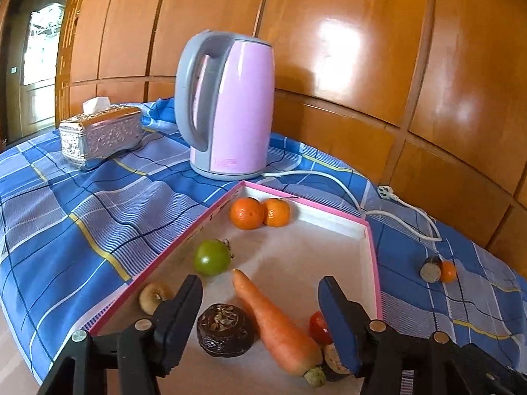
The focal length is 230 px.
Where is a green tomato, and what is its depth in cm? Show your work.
Position in the image: (212, 255)
Edge pixels: (207, 275), (217, 239)
Apparent span = sqrt((217 - 207)**2 + (275 - 239)**2) = 37 px
Actual span ~ 3.4 cm
Depth = focal length * actual span / apparent span = 230 * 3.4 / 37 = 21.1 cm
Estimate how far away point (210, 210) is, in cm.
25.0
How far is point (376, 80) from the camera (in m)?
0.390
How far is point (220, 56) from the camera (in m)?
0.275
